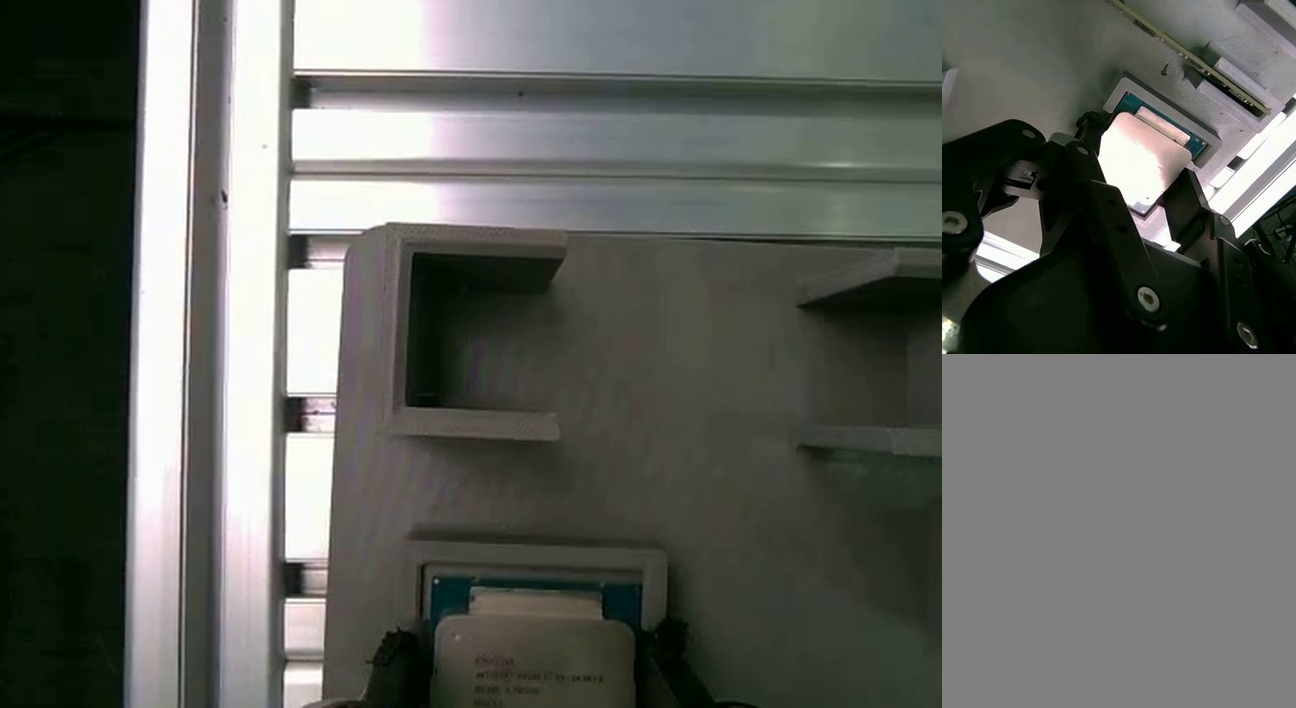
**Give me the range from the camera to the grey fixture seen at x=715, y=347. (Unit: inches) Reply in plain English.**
Around 6.5 inches.

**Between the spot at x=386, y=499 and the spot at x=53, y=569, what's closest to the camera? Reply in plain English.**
That would be the spot at x=386, y=499.

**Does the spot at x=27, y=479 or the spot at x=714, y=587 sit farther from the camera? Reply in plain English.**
Looks like the spot at x=27, y=479.

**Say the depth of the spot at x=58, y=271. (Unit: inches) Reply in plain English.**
Looks like 39.7 inches.

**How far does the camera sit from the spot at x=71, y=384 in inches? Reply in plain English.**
Roughly 39.3 inches from the viewpoint.

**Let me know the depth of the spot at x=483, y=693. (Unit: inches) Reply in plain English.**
Looks like 5.6 inches.

